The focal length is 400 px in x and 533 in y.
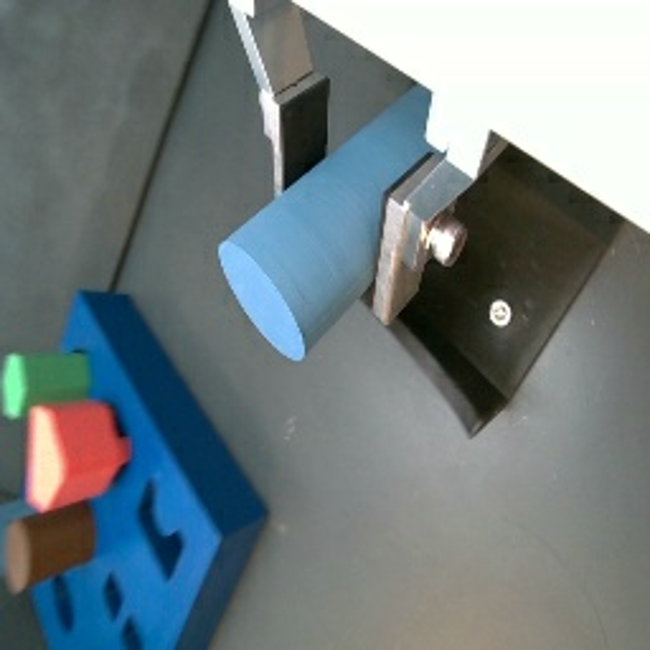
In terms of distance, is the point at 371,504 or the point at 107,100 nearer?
the point at 371,504

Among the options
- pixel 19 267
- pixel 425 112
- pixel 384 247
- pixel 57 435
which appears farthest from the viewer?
pixel 19 267

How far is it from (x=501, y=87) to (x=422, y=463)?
0.625ft

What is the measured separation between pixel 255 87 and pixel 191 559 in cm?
26.6

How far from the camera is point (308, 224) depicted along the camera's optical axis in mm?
128

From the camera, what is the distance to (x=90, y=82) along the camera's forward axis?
0.341m

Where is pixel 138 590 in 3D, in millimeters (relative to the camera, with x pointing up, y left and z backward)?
(-149, 135, -298)

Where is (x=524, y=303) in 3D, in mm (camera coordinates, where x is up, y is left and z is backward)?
(9, -105, -200)

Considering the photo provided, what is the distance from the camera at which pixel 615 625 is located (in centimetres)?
18.2

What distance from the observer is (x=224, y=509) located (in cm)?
27.3

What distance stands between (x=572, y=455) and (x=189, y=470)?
0.234m

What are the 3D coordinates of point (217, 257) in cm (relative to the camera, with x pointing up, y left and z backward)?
(4.4, 8.3, -33.1)

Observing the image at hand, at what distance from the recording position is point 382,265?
0.127 meters

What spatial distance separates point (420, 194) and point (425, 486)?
159 millimetres

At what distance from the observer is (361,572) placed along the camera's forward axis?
0.253 m

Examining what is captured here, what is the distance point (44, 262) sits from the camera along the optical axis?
38.9 cm

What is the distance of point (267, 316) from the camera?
0.136 m

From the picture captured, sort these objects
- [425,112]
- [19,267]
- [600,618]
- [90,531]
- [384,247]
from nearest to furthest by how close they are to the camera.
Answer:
1. [384,247]
2. [425,112]
3. [600,618]
4. [90,531]
5. [19,267]

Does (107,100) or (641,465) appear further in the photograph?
(107,100)

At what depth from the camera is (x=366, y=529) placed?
252 mm

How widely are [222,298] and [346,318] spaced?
11.7cm

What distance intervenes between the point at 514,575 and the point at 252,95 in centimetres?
30.1

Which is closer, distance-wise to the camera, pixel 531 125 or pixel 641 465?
pixel 531 125
